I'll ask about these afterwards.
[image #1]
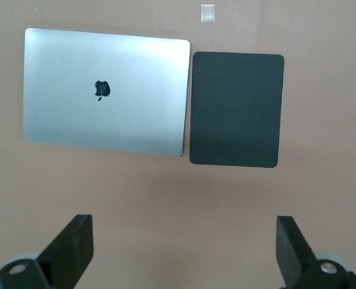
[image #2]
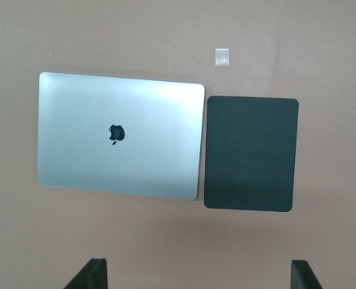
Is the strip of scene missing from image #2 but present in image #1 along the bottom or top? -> bottom
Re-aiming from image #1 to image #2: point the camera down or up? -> up
